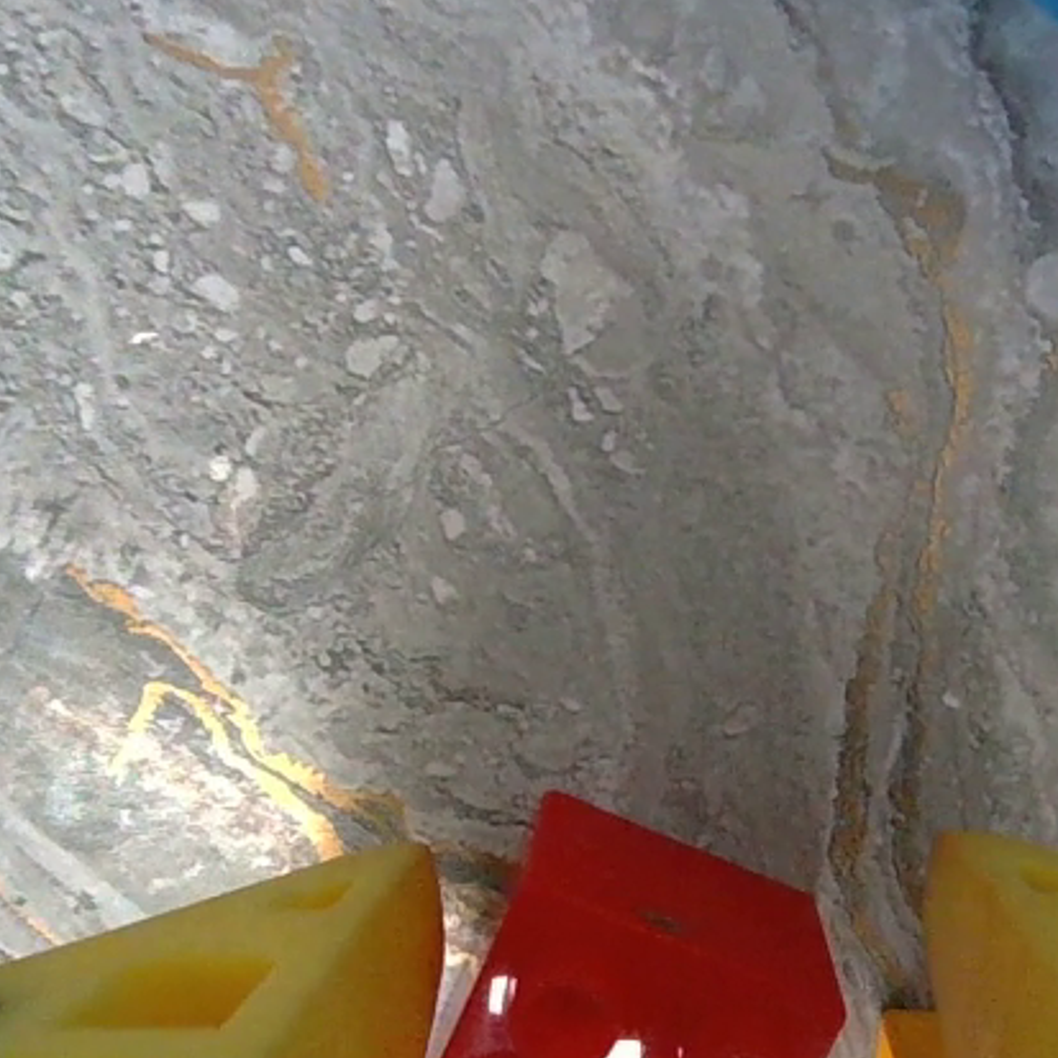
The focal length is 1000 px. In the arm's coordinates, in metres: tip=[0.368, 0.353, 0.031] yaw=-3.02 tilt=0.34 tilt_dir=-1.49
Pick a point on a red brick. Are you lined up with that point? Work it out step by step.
Red brick: pixel (631, 979)
Going straight down, the gripper lands at: (685, 887)
Offset right in the image ~ -0.005 m
Offset up in the image ~ -0.003 m
Image right, in the arm's axes = (cos(yaw), sin(yaw)) = (cos(-3.02), sin(-3.02)) = (-0.993, -0.121)
Image up, in the arm's axes = (-sin(yaw), cos(yaw)) = (0.121, -0.993)
Move = offset right * image right + offset up * image up = -0.005 * (-0.993, -0.121) + (-0.003) * (0.121, -0.993) = (0.005, 0.004) m
Target = tip + move = (0.368, 0.353) + (0.005, 0.004) = (0.373, 0.357) m
Distance to move = sqrt(0.005**2 + 0.004**2) = 0.006 m
Lined up (within 0.02 m)? 0.006 < 0.02, so yes
